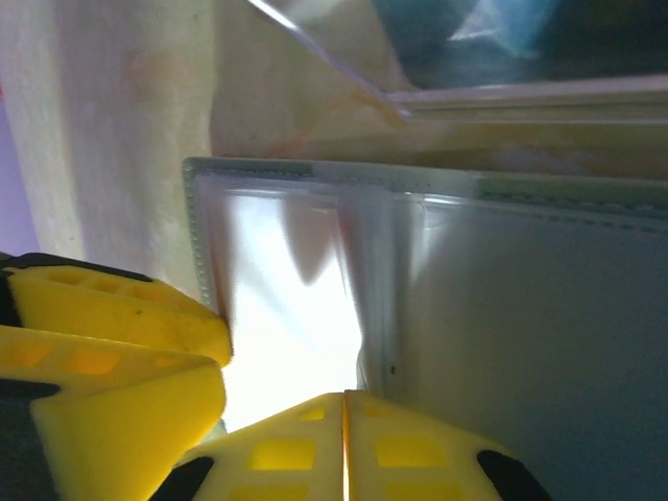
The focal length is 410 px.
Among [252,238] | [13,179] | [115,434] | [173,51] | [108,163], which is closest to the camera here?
[115,434]

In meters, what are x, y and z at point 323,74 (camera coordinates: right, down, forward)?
(-0.003, -0.039, 0.089)

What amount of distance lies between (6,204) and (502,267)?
0.609m

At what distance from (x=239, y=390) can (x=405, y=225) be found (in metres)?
0.098

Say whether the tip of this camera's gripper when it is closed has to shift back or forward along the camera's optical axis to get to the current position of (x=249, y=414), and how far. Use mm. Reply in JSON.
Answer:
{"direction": "forward", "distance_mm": 51}

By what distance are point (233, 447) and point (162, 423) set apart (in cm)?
2.8

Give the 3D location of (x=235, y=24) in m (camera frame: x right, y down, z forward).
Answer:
(-0.027, -0.061, 0.108)

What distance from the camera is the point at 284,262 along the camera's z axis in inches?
4.10

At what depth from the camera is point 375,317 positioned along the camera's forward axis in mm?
85

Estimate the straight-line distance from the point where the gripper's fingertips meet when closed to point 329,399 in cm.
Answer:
1.2

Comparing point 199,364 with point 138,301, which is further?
point 138,301

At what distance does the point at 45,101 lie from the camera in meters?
0.283

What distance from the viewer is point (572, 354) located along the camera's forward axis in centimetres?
6.1

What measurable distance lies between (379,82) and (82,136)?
22.5 cm

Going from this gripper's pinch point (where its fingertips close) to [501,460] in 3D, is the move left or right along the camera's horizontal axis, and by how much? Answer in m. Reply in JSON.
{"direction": "right", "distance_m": 0.023}

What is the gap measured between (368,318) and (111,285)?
0.090 metres

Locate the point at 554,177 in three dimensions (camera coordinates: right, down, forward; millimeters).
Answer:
(32, -11, 60)

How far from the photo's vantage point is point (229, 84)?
116 mm

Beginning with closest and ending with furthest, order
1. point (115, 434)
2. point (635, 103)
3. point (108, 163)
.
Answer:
point (635, 103), point (115, 434), point (108, 163)

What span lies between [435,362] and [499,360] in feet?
0.043

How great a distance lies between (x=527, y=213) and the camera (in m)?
0.061

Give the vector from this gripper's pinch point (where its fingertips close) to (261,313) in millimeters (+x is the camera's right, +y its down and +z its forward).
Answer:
(-24, -18, 25)

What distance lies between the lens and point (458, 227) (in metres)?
0.069

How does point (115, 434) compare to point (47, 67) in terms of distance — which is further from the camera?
point (47, 67)

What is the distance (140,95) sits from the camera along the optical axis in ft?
0.534

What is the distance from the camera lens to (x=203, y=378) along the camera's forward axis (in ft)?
0.307

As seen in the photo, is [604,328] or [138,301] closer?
[604,328]
